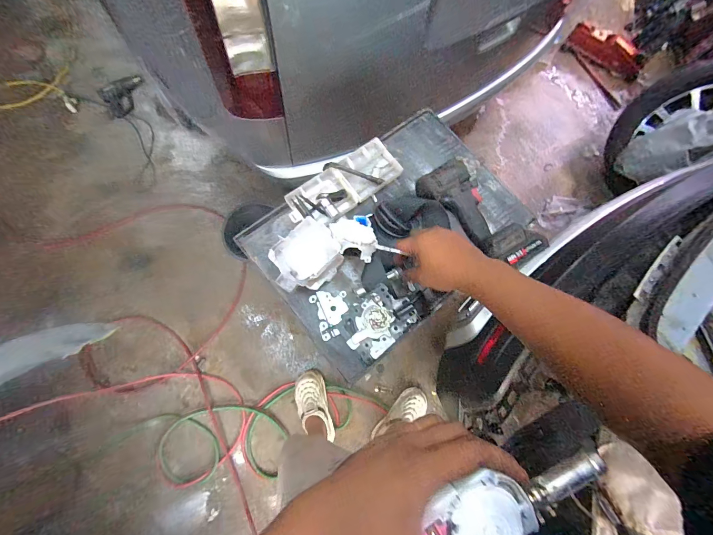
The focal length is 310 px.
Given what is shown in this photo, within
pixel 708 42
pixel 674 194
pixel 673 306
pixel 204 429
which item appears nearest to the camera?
pixel 673 306

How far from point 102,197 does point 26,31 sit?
107.6 cm

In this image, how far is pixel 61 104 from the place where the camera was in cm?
163.0

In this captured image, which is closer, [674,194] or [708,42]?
[674,194]

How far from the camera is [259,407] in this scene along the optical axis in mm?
1260

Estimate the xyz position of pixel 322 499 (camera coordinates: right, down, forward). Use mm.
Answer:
(-25, 172, 227)

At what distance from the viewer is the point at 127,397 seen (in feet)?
4.007

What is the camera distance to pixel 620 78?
171.2 centimetres

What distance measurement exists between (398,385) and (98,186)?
1.885 meters

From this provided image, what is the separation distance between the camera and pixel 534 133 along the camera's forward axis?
1.717 meters

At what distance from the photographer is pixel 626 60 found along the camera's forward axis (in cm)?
168.5

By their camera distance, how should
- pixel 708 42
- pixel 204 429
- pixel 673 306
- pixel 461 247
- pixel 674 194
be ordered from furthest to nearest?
pixel 708 42 → pixel 204 429 → pixel 674 194 → pixel 673 306 → pixel 461 247

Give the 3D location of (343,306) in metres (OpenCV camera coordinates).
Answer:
(-0.023, 0.065, 0.517)

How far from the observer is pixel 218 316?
4.680 ft

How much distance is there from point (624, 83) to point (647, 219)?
1259 mm

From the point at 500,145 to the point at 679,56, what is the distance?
1.098m

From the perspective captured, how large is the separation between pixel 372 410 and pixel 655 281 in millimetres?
1014

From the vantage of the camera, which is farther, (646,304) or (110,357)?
(110,357)

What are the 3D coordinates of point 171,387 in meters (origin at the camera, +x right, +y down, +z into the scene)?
(-0.794, 0.514, 1.318)

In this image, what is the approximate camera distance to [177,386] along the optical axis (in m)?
1.333

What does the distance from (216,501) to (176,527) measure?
0.207m

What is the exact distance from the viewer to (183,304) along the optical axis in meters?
1.474

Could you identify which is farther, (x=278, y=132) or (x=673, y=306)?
(x=278, y=132)
